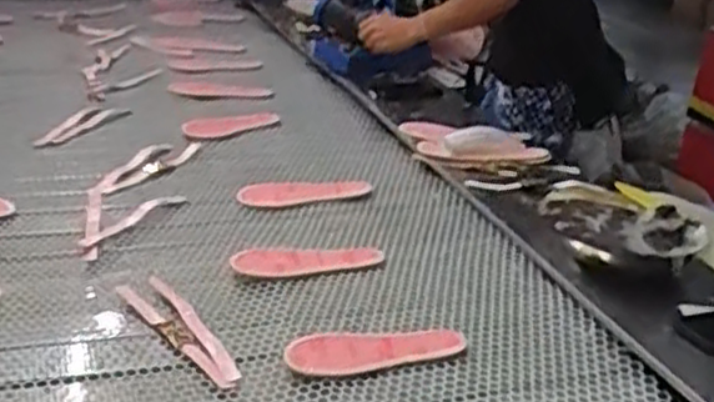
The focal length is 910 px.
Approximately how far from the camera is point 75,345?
1.107 metres

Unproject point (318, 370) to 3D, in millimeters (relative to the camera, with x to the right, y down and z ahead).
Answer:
(-45, 200, 1077)

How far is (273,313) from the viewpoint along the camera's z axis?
1207 millimetres

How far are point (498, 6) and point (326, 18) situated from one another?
0.584 meters

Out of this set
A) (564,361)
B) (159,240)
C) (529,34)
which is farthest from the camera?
(529,34)

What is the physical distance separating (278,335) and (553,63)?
42.42 inches

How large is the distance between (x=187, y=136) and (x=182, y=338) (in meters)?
0.641

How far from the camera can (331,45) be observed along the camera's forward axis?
7.126ft

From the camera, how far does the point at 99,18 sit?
2.504 meters

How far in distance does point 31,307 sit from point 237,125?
2.328 feet

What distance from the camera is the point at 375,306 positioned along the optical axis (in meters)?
1.244

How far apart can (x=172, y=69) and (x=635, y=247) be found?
125.2 cm

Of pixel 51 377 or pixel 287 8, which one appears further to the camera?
pixel 287 8

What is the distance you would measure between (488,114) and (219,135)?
22.74 inches

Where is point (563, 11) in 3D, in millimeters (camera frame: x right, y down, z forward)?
(424, -388, 1882)

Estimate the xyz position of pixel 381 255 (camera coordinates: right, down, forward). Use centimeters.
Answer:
(3.6, 8.1, 136.6)

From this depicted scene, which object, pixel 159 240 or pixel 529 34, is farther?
pixel 529 34

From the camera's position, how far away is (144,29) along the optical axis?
92.97 inches

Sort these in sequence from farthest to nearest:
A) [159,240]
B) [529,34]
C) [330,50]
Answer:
[330,50] → [529,34] → [159,240]

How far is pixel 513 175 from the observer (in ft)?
5.305

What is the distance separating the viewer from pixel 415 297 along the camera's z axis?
1270 millimetres

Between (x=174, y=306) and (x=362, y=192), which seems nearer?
(x=174, y=306)

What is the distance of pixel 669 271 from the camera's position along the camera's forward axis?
1236mm
